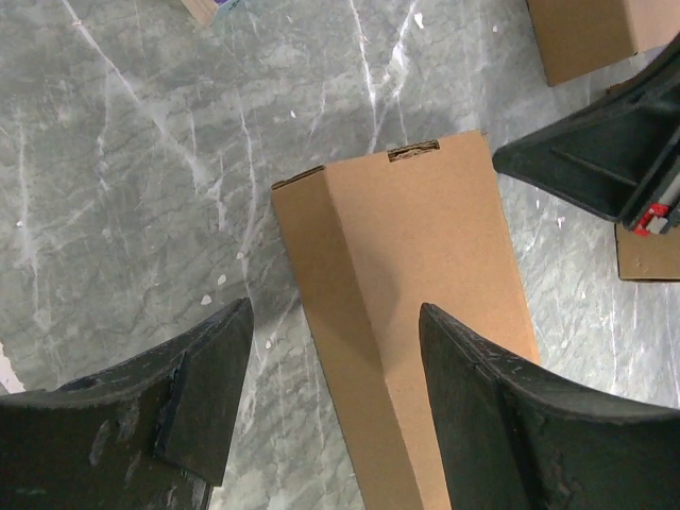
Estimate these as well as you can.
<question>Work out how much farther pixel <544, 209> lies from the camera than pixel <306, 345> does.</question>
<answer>11.5 cm.</answer>
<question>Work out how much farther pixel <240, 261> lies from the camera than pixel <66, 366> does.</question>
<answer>3.7 cm.</answer>
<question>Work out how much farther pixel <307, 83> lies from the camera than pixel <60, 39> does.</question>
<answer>5.6 cm.</answer>
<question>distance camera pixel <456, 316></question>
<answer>18.3 cm.</answer>
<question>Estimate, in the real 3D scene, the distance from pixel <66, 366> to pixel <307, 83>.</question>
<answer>16.2 cm.</answer>
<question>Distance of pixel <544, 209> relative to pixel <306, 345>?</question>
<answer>22.2 cm.</answer>
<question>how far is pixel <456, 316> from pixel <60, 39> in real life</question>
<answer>19.0 cm.</answer>
